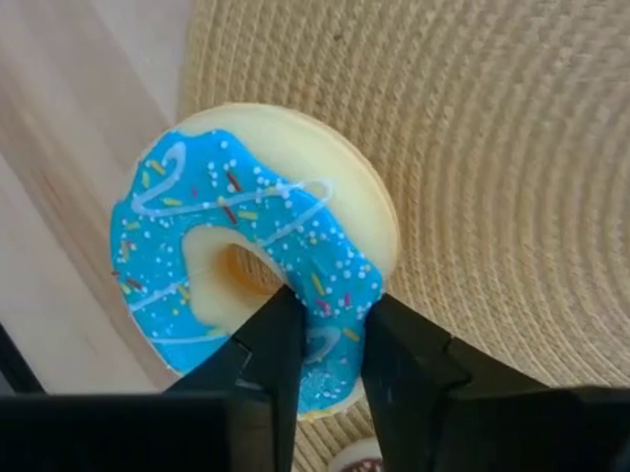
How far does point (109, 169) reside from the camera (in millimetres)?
164

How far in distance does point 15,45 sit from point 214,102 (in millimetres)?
92

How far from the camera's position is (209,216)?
0.096 metres

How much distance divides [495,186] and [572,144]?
2.2 cm

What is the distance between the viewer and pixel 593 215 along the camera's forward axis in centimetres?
12.0

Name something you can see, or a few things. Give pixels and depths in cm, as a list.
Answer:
- large blue-iced donut (252,282): 11.7 cm

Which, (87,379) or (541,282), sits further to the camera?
(87,379)

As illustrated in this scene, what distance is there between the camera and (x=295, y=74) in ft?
0.440

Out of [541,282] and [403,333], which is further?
[541,282]

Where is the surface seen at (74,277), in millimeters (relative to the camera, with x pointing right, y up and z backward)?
(-106, -18, -183)

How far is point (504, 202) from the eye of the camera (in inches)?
4.98

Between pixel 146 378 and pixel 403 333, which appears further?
pixel 146 378

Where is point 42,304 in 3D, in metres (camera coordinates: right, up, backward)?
(-0.127, -0.032, -0.192)

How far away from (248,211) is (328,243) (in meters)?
0.019

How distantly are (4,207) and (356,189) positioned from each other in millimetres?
175

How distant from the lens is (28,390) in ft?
0.690

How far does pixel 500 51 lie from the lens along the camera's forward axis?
11.8 centimetres

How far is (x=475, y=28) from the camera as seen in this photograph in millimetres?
118
